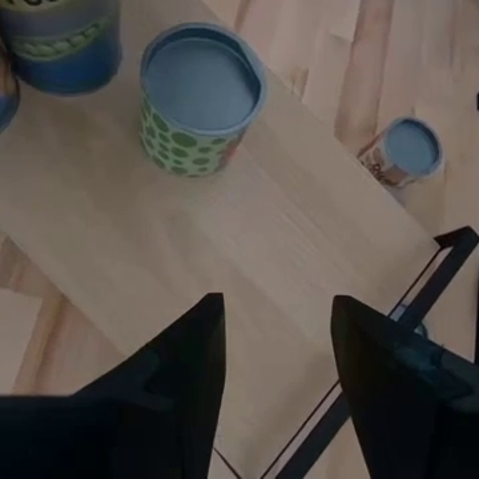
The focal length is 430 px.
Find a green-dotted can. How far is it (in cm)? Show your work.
Location: (198, 100)
Opposite edges: (143, 99), (265, 99)
Span in the image = 265 − 143 = 122 px
True span ≈ 6.2 cm
Distance = focal length × true span / span in the image = 430 × 6.2 / 122 = 21.9 cm
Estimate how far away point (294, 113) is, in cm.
29.5
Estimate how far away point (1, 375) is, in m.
0.338
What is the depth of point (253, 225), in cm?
26.8
